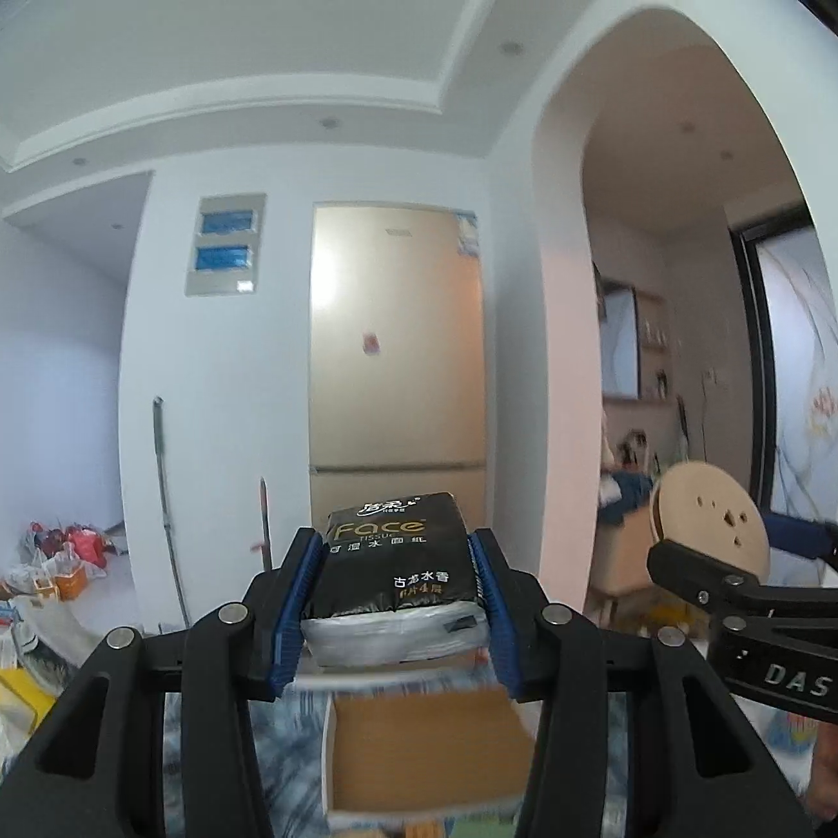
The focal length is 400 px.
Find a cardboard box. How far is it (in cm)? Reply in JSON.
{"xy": [414, 757], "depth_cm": 32.9}
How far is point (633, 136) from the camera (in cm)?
108.8
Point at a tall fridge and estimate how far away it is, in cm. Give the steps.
Position in the image: (396, 356)
Edges: (311, 368), (484, 368)
Apparent span = 484 - 311 = 173 px
Physical span ~ 51.1 cm
Depth = focal length * physical span / apparent span = 400 * 51.1 / 173 = 118.2 cm
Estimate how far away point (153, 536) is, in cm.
150.6
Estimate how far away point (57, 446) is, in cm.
224.3
